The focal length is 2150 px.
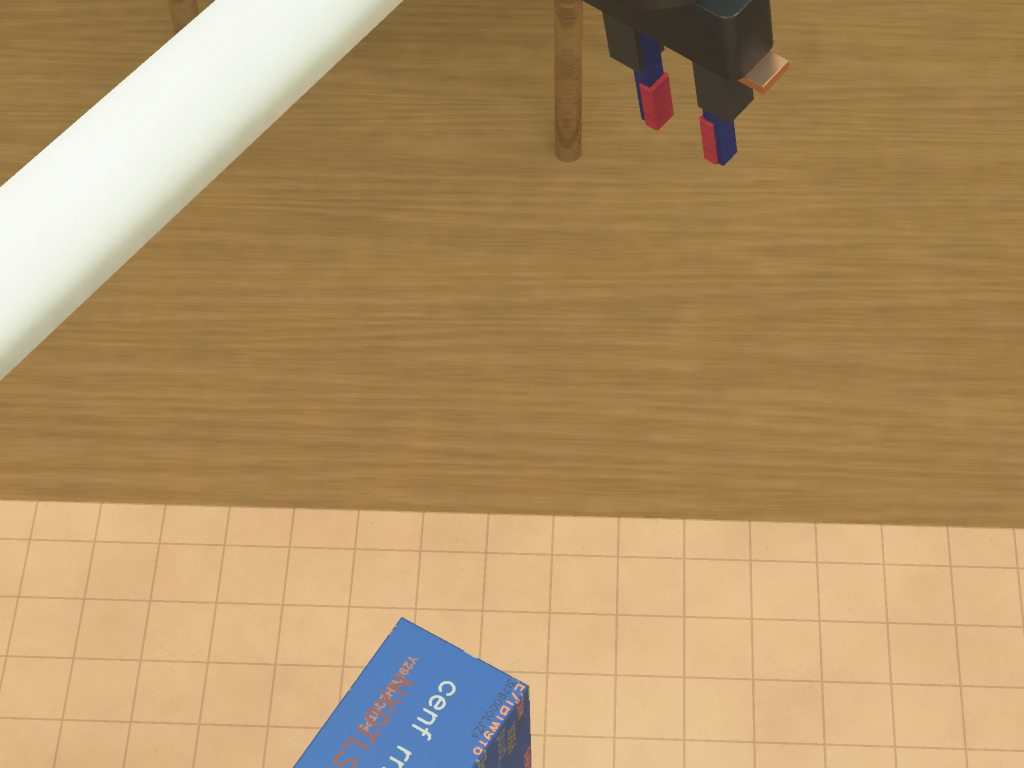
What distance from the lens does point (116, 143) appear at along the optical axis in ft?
2.156

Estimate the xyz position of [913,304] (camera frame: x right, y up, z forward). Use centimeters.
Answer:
(39.4, 7.8, 210.6)

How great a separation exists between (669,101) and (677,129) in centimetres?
117.3

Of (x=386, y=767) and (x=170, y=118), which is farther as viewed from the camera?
(x=386, y=767)

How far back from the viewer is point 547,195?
2194mm

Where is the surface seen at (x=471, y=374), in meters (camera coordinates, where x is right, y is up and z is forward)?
(-0.039, 0.009, 2.068)

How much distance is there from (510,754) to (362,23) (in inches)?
10.61

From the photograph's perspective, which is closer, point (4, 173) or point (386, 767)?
point (386, 767)

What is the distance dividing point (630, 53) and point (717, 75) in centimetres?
6.0

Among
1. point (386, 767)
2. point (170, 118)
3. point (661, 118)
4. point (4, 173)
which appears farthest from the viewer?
point (4, 173)

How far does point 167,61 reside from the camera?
0.682 m

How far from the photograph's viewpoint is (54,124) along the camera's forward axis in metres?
2.264

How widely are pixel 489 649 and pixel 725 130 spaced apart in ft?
0.908

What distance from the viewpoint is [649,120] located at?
108.4 centimetres

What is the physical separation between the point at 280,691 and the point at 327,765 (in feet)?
0.829

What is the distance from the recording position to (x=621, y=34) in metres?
1.034

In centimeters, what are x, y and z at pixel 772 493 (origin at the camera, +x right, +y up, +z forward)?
(24.1, -10.1, 198.4)

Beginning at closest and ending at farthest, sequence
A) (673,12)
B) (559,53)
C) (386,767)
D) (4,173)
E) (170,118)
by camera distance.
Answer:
(170,118) → (386,767) → (673,12) → (559,53) → (4,173)

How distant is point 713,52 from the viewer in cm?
97.2

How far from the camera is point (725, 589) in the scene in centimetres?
102.7

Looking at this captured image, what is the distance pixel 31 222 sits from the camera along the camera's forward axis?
635 mm

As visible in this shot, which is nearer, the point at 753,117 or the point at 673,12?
the point at 673,12

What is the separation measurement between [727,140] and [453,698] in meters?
0.393
